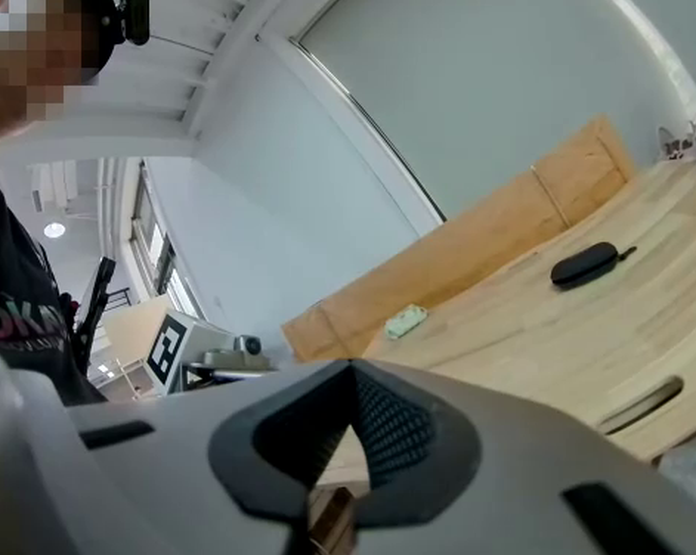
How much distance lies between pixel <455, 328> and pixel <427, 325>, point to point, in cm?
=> 15.2
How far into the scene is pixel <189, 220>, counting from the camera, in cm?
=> 186.1
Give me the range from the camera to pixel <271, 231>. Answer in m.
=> 1.364
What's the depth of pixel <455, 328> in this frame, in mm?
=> 626
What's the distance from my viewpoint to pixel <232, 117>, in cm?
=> 123.8
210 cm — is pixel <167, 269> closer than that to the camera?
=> no
